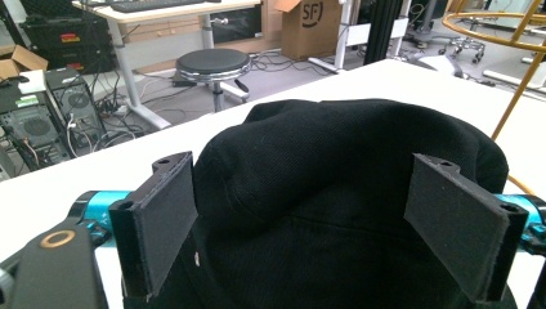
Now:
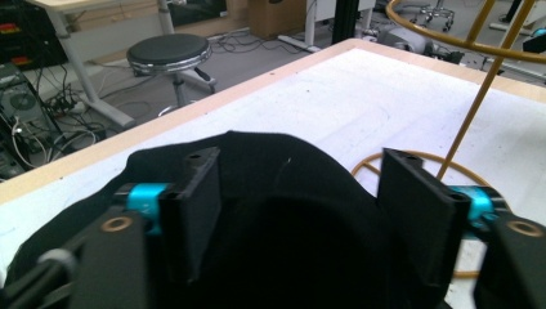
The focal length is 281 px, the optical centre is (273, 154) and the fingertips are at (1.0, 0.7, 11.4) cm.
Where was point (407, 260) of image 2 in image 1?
[469, 165]
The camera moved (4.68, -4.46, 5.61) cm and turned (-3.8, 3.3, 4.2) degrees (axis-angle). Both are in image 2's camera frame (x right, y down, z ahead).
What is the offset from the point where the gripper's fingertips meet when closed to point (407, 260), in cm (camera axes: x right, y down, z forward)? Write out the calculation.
Same point in image 1: (469, 165)
Lens distortion: small
With the camera's turn undone = (469, 165) rotated by (3.8, -3.3, -4.2) degrees = (446, 133)
Disparity in y = 133 - 260 = -127 px
Pixels from centre = 133 - 154 = -21 px
Depth = (focal length × move down - pixels from centre × move ahead) / disparity = (281 × (-4.46) - (-21) × 5.61) / (-127) = (-1253.26 - (-117.81)) / (-127) = -1135.45 / (-127) = 8.9 cm
Right of the camera = (x - centre x) × depth / focal length = (407 - 273) × 8.9 / 281 = 4.2 cm
Down from the camera = (y - centre y) × depth / focal length = (260 - 154) × 8.9 / 281 = 3.4 cm
Offset = (right, down, depth) - fingertips = (4.2, 3.4, 8.9) - (1.0, 0.7, 11.4) = (3.2, 2.7, -2.5) cm
Between the fingers? maybe
